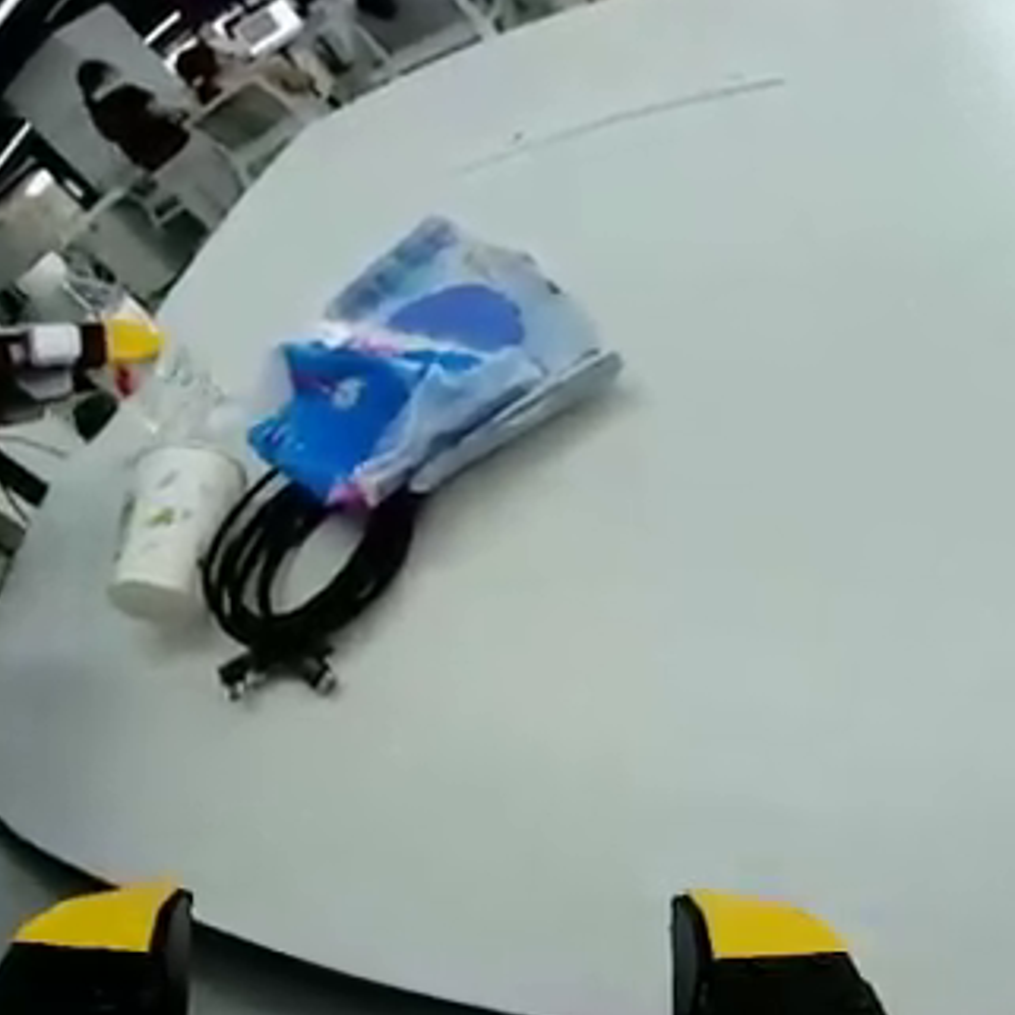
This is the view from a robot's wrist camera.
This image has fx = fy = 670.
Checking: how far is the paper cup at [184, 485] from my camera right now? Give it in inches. 12.7 inches
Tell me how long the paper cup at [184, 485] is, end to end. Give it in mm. 94 millimeters
